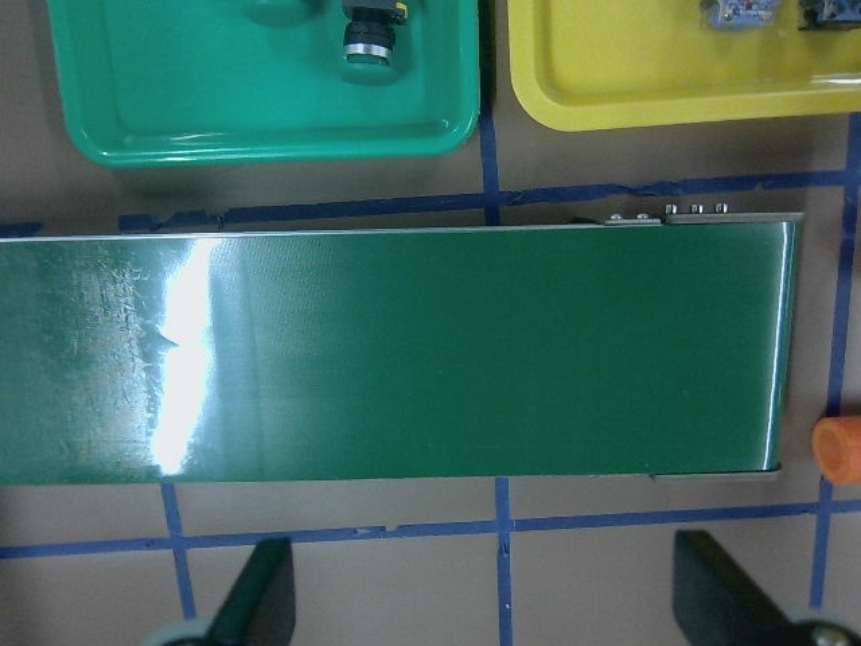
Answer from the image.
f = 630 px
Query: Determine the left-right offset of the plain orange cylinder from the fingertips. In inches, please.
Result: 10.2 to the right
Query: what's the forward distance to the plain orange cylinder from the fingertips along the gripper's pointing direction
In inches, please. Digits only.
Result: 10.2
